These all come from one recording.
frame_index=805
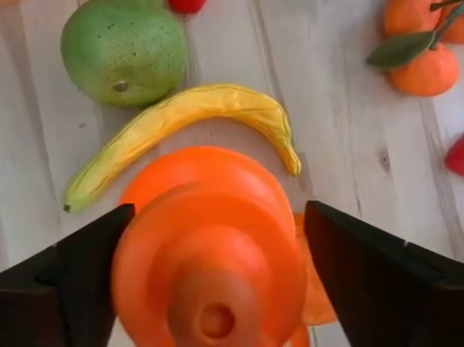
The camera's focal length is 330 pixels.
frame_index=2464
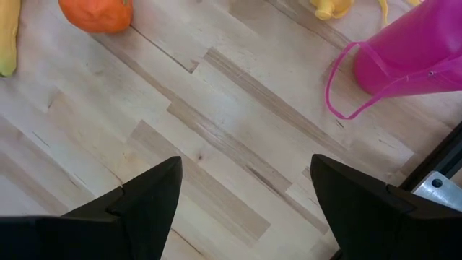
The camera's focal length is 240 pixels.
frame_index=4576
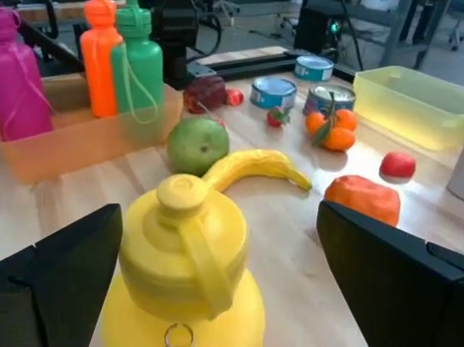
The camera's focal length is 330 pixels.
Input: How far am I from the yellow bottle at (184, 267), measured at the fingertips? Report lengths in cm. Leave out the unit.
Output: 2.1
